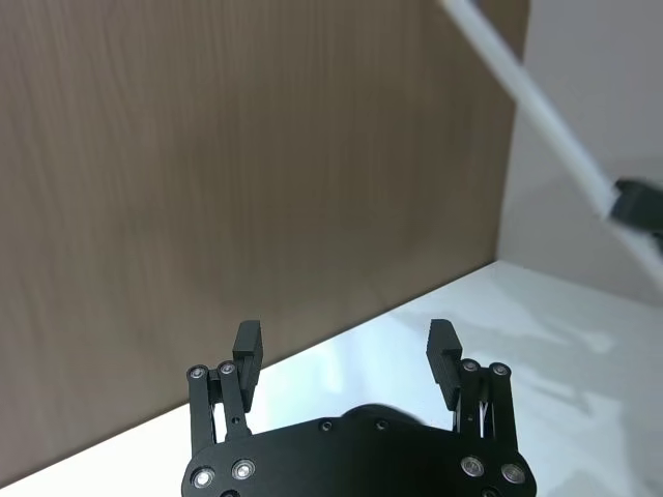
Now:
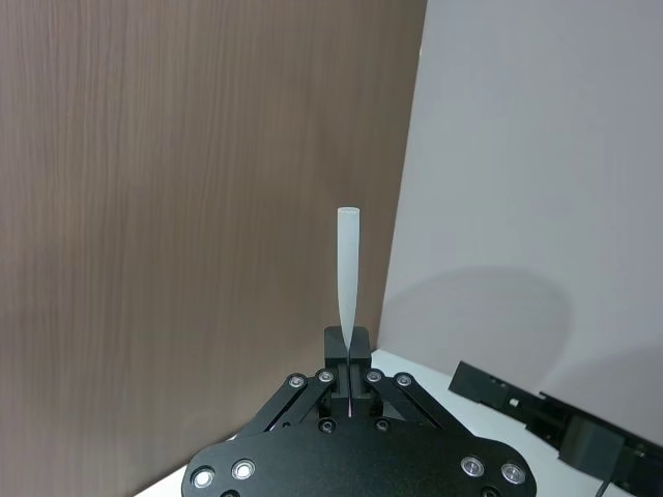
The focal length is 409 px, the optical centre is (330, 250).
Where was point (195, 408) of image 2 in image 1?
[314, 296]
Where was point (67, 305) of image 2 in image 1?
[198, 189]
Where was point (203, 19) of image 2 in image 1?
out of view
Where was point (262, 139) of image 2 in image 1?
[363, 24]
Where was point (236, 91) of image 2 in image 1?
out of view
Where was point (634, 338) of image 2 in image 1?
out of view
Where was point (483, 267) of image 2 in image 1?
[628, 159]
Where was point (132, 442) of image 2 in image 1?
[262, 319]
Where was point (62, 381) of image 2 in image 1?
[201, 256]
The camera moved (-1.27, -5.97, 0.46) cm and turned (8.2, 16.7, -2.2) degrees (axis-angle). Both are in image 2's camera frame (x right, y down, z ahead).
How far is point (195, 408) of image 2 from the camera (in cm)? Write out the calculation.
Match in image 1: (314, 296)
Lens distortion: small
Without the rotation = (314, 296) rotated by (-8.2, -16.7, 2.2) degrees = (184, 358)
Parallax in y = 358 - 408 = -50 px
Pixels from centre = 358 - 250 = 108 px
Depth = (focal length * move down - pixels from centre * move ahead) / parallax = (409 * (-5.97) - 108 * 0.46) / (-50) = (-2441.73 - 49.68) / (-50) = -2491.41 / (-50) = 49.8 cm
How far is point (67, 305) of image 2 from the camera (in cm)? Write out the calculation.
Match in image 1: (198, 189)
Lens distortion: small
Without the rotation = (198, 189) rotated by (-8.2, -16.7, 2.2) degrees = (53, 235)
Parallax in y = 235 - 305 = -70 px
Pixels from centre = 235 - 250 = -15 px
Depth = (focal length * move down - pixels from centre * move ahead) / parallax = (409 * (-5.97) - (-15) * 0.46) / (-70) = (-2441.73 - (-6.9)) / (-70) = -2434.83 / (-70) = 34.8 cm
